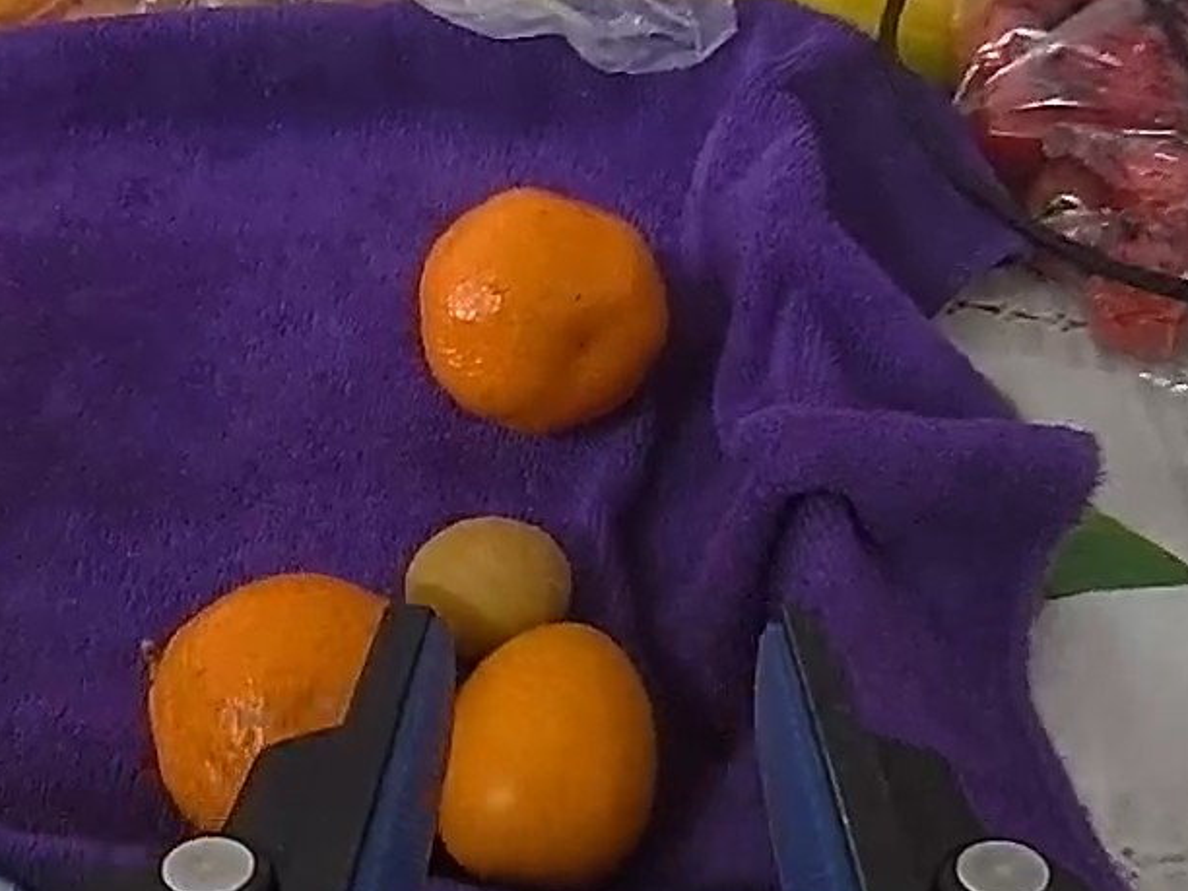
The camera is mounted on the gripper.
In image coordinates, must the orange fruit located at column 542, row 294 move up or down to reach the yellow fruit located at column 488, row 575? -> down
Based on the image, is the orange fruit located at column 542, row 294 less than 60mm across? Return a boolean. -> True
